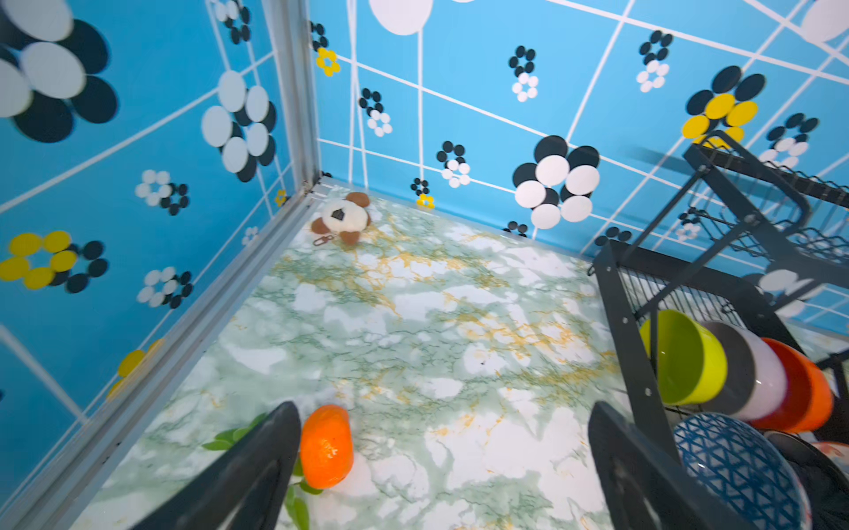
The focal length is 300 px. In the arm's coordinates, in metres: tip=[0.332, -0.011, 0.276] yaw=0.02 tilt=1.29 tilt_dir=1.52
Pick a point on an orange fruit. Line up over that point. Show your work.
Orange fruit: pixel (325, 433)
Where the gripper would land: (374, 527)
Error right in the image ≈ -0.055 m
Error up in the image ≈ 0.052 m
Image right, in the arm's axes = (cos(yaw), sin(yaw)) = (cos(0.02), sin(0.02)) = (1.000, 0.020)
Image up, in the arm's axes = (-sin(yaw), cos(yaw)) = (-0.020, 1.000)
Move = error right × image right + error up × image up = -0.055 × (1.000, 0.020) + 0.052 × (-0.020, 1.000) = (-0.056, 0.051) m
Target = tip + move = (0.332, -0.011) + (-0.056, 0.051) = (0.276, 0.040) m
Length of the move = √((-0.056)² + 0.051²) = 0.076 m
Lined up before moving (within 0.02 m)? 0.076 ≥ 0.02, so no
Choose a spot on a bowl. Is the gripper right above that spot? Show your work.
Bowl: pixel (691, 356)
Where the gripper would land: (374, 527)
Error right in the image ≈ 0.365 m
Error up in the image ≈ 0.149 m
Image right, in the arm's axes = (cos(yaw), sin(yaw)) = (cos(0.02), sin(0.02)) = (1.000, 0.020)
Image up, in the arm's axes = (-sin(yaw), cos(yaw)) = (-0.020, 1.000)
Move = error right × image right + error up × image up = 0.365 × (1.000, 0.020) + 0.149 × (-0.020, 1.000) = (0.362, 0.156) m
Target = tip + move = (0.332, -0.011) + (0.362, 0.156) = (0.694, 0.145) m
Length of the move = √(0.362² + 0.156²) = 0.394 m
Lined up (within 0.02 m)? 0.394 ≥ 0.02, so no
